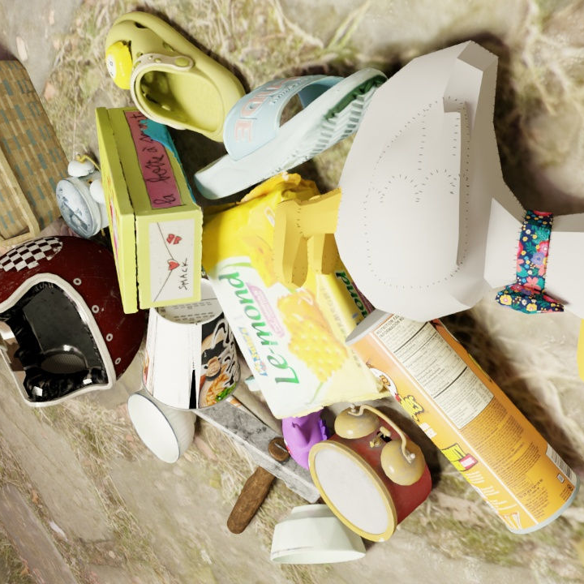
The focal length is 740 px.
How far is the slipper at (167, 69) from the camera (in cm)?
75.0
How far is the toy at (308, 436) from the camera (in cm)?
84.9
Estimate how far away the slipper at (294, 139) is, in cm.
65.6
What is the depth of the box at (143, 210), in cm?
78.1
